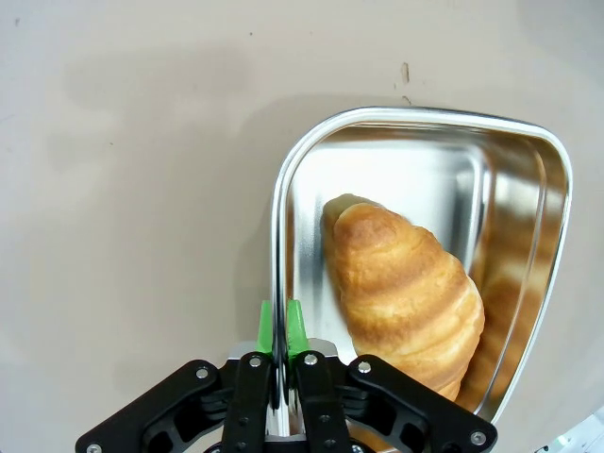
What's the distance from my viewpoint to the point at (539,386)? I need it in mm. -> Approximately 259 mm
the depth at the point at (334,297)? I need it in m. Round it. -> Approximately 0.18 m
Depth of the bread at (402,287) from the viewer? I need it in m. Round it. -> Approximately 0.13 m
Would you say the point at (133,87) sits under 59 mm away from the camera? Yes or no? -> No
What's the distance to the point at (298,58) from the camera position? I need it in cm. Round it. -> Approximately 14 cm
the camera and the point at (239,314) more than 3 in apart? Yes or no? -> Yes
